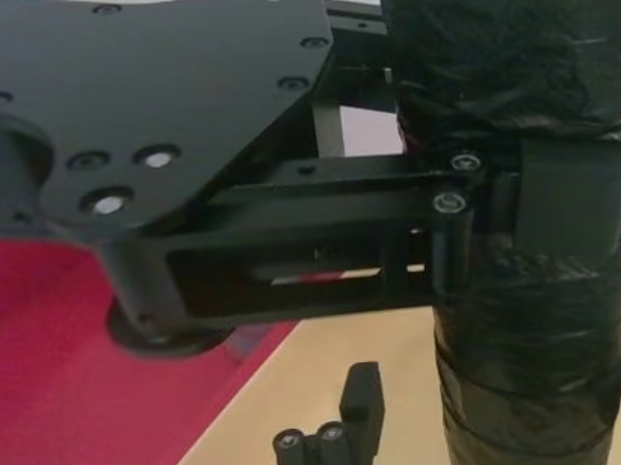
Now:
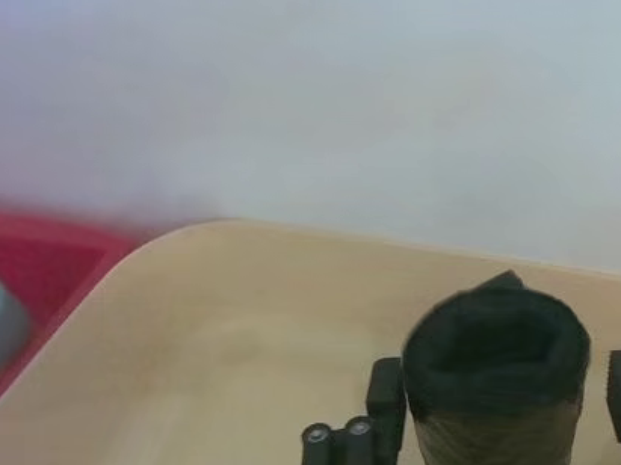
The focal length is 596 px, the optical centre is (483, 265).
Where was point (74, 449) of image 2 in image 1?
[317, 380]
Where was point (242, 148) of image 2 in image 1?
hidden
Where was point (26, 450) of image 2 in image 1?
[298, 372]
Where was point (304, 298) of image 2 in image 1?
hidden
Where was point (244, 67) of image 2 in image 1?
hidden
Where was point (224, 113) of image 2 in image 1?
hidden
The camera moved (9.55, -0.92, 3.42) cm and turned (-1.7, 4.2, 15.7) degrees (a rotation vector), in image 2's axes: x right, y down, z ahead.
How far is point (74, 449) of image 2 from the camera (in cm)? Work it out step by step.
Match in image 1: (317, 380)
Lens distortion: small
With the camera's turn undone = (317, 380) rotated by (1.7, -4.2, -15.7) degrees = (307, 411)
Disparity in x = 307 - 74 = 233 px
Pixels from centre = 307 - 483 = -176 px
Depth = (focal length * move right - pixels from centre * move ahead) / disparity = (596 * 9.55 - (-176) * 3.42) / 233 = (5691.8 - (-601.92)) / 233 = 6293.72 / 233 = 27.0 cm
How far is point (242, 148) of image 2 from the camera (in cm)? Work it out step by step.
Match in image 1: hidden, so can't triangulate
Depth: about 27.4 cm
